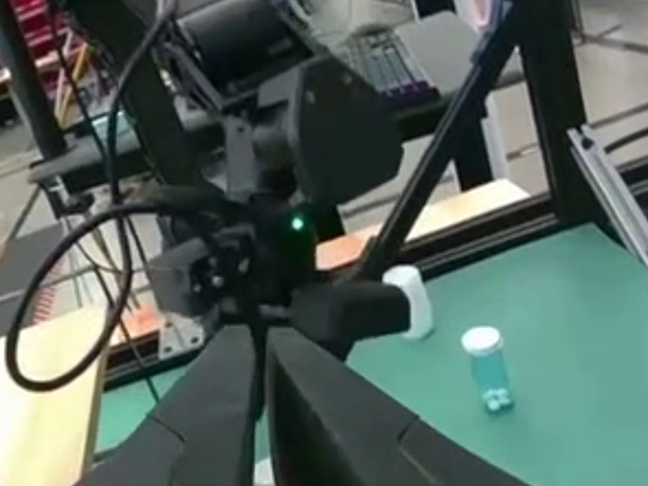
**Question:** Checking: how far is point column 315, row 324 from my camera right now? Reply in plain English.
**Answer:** In camera coordinates, point column 315, row 324 has a depth of 15.4 inches.

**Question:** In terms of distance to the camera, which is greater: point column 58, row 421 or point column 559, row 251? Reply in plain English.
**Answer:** In this photo, of point column 58, row 421 and point column 559, row 251, the more distant one is point column 559, row 251.

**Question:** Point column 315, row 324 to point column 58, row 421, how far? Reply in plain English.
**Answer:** Measured in 3D, the distance from point column 315, row 324 to point column 58, row 421 is 7.3 inches.

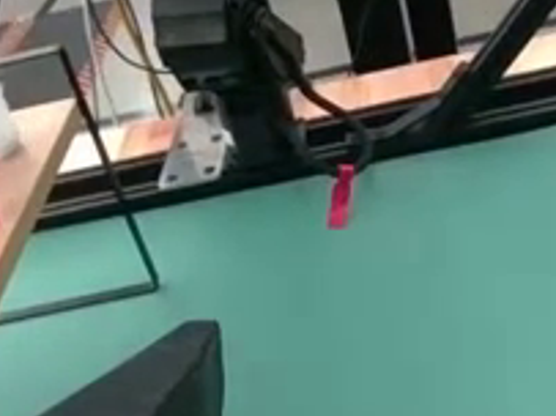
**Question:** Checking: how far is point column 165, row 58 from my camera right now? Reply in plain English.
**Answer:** In camera coordinates, point column 165, row 58 has a depth of 24.8 inches.

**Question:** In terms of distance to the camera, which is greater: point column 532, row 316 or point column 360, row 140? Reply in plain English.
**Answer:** In this photo, of point column 532, row 316 and point column 360, row 140, the more distant one is point column 360, row 140.

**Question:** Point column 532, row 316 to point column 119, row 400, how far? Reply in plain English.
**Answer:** Measured in 3D, the distance from point column 532, row 316 to point column 119, row 400 is 17.4 inches.

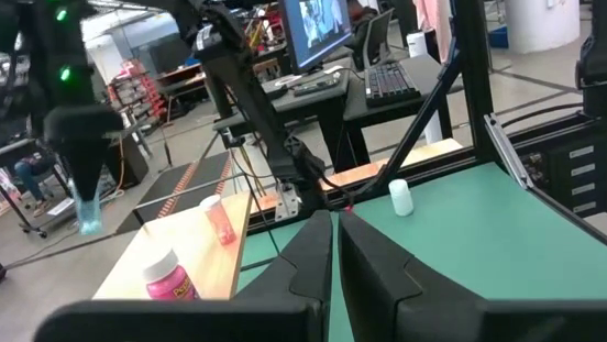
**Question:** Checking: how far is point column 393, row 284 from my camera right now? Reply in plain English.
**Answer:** In camera coordinates, point column 393, row 284 has a depth of 2.5 inches.

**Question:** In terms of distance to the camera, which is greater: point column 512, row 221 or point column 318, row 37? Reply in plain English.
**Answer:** In this photo, of point column 512, row 221 and point column 318, row 37, the more distant one is point column 318, row 37.

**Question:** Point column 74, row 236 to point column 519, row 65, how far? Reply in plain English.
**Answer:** Measured in 3D, the distance from point column 74, row 236 to point column 519, row 65 is 186.4 inches.

